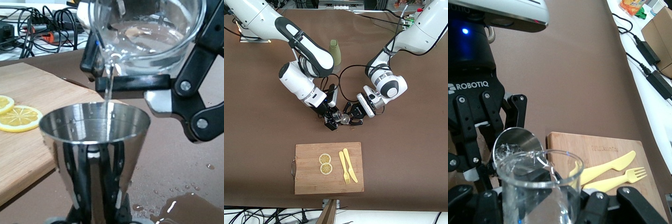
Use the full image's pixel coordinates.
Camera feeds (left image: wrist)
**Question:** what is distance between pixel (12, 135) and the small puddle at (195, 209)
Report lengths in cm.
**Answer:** Straight line: 21.1 centimeters.

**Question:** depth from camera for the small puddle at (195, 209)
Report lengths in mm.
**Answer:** 257 millimeters from the camera.

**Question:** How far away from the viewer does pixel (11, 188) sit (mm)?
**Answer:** It's about 224 millimeters away.

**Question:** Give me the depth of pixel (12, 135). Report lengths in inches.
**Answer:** Close to 11.2 inches.

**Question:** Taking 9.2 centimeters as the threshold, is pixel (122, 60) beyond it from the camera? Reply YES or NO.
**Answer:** YES

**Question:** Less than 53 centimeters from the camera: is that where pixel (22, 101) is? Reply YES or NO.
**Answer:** YES

